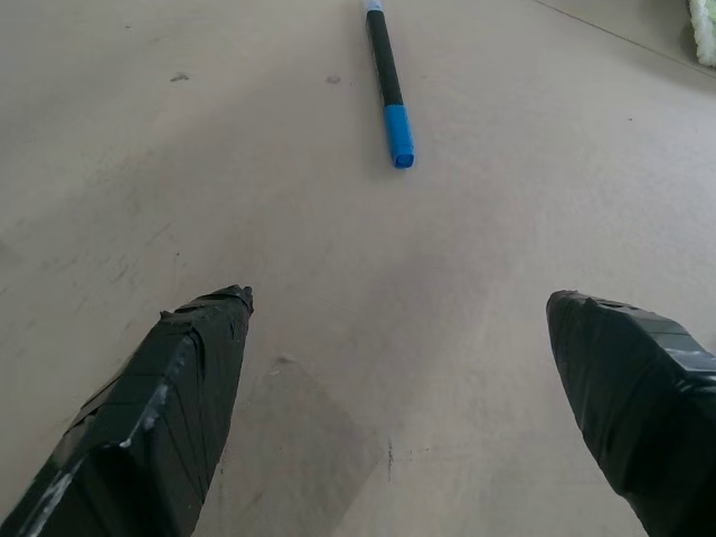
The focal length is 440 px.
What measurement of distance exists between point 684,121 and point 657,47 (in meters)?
0.066

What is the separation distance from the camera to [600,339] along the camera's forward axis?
0.080m

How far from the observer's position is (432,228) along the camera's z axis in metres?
0.171

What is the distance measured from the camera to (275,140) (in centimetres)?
18.7

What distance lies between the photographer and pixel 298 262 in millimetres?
156

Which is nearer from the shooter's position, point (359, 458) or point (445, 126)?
point (359, 458)

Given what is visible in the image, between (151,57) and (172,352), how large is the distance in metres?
0.192

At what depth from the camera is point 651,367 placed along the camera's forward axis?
6.7 cm

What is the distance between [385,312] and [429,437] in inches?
1.65

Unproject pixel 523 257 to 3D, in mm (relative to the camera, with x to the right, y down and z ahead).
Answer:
(65, -4, 168)

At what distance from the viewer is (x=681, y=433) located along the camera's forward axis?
0.061 m

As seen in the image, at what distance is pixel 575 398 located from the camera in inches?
3.47

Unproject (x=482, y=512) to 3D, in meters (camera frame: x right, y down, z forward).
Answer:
(0.036, 0.066, 0.119)

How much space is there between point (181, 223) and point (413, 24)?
0.175m

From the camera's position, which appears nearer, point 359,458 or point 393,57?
point 359,458

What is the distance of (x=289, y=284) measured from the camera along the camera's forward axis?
5.95 inches

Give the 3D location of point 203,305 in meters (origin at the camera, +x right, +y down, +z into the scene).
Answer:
(-0.029, 0.007, 0.085)

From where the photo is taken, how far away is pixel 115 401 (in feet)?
0.194

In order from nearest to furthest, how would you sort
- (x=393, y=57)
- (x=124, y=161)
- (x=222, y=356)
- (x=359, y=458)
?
(x=222, y=356) < (x=359, y=458) < (x=124, y=161) < (x=393, y=57)

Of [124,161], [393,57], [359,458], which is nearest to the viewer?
[359,458]

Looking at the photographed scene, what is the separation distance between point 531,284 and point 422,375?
0.057 m

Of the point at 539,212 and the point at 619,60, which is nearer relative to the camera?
the point at 539,212

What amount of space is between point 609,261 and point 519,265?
0.038 metres
